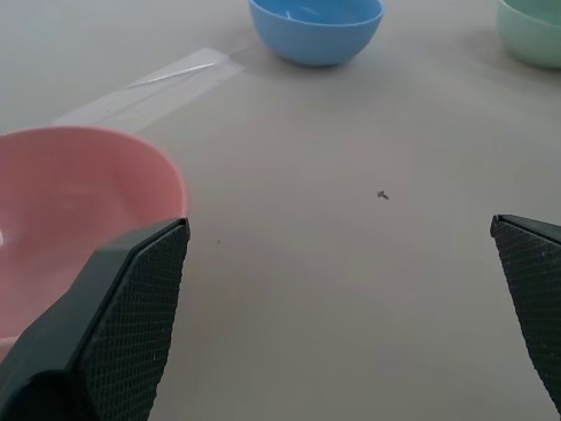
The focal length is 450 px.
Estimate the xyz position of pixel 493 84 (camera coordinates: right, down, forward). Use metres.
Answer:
(0.217, -0.129, 0.445)

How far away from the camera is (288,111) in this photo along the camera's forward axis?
0.382 metres

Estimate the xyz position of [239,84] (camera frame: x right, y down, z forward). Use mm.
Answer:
(-38, -116, 413)

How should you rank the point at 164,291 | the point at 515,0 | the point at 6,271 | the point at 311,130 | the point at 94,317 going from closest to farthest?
the point at 94,317
the point at 164,291
the point at 6,271
the point at 311,130
the point at 515,0

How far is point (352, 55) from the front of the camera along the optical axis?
1.385ft

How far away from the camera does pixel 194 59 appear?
0.442m

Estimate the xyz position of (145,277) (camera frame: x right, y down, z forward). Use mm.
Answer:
(-23, 11, 79)

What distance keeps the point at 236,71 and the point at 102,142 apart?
21.0cm

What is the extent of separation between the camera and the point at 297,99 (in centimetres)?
39.7

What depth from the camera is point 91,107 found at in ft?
1.226

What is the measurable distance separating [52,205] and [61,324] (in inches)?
8.70

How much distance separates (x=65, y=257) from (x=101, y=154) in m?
0.060

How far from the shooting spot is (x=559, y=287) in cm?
7.7

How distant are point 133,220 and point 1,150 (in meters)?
0.076

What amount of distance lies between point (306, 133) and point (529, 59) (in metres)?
0.286

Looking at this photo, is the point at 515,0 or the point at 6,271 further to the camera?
the point at 515,0

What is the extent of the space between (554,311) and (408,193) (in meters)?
0.240

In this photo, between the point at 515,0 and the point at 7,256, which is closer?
the point at 7,256

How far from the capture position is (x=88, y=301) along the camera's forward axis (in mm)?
68

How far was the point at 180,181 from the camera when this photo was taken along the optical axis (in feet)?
0.711

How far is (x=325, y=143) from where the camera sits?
13.78 inches

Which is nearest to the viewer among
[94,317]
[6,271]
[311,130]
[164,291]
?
[94,317]

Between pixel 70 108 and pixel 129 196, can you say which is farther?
pixel 70 108
